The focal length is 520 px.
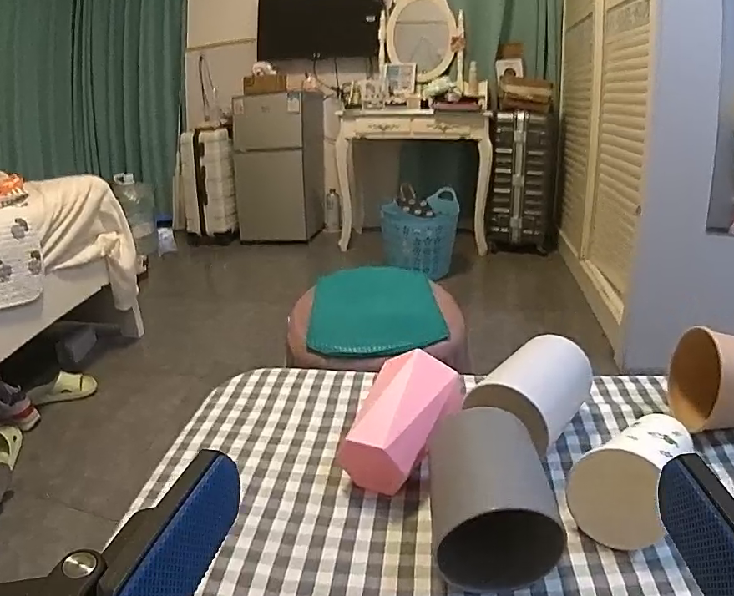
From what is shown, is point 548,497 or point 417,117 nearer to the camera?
point 548,497

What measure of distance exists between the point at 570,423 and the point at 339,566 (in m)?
0.22

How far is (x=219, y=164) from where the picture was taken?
104.35 inches

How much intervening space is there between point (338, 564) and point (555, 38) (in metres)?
2.81

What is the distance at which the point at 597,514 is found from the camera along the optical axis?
0.27m

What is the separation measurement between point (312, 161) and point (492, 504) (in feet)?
8.66

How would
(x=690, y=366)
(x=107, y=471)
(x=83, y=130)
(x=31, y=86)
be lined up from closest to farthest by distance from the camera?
(x=690, y=366) < (x=107, y=471) < (x=31, y=86) < (x=83, y=130)

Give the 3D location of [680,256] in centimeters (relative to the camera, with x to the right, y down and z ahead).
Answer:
(86.9, -12.3, 124.5)

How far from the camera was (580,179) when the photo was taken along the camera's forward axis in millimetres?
2108

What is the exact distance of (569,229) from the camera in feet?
7.54

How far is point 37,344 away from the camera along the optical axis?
5.131 ft

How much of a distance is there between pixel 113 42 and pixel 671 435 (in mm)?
3843

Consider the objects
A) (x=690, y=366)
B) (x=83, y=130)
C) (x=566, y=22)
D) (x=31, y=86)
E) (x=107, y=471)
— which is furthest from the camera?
(x=83, y=130)

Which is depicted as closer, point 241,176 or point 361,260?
point 361,260

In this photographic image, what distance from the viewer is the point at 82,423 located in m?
1.26

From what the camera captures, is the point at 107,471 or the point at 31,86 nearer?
the point at 107,471

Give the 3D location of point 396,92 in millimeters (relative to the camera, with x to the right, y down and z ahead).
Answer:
(126, -1069, 2527)

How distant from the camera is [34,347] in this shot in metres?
1.54

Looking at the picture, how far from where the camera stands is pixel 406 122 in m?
2.36

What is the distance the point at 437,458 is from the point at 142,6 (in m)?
3.65

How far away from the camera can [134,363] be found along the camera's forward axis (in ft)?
5.18

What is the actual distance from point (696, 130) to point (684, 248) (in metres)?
0.34

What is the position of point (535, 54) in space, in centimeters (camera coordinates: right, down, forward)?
(86.8, -133.0, 245.2)
